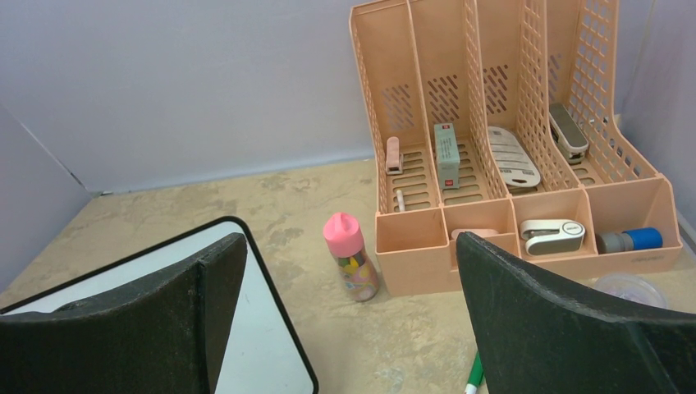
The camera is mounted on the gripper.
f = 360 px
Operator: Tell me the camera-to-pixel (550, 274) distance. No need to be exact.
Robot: Approximately 10 cm.
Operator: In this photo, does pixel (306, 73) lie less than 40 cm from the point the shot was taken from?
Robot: no
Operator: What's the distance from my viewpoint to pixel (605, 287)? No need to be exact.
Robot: Somewhere near 36 cm.
